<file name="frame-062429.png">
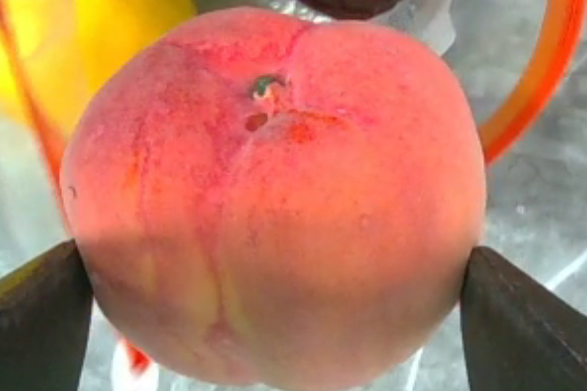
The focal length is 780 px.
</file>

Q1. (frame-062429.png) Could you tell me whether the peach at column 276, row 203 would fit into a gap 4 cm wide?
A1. No.

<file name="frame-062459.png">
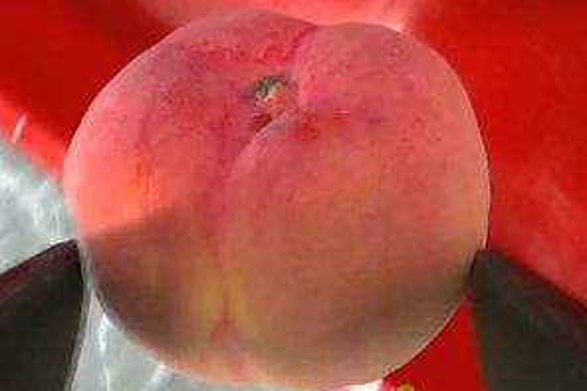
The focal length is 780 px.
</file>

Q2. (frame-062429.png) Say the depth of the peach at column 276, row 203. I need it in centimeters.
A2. It's 12.2 cm away.

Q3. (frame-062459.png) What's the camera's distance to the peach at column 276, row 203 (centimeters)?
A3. It's about 12.4 cm away.

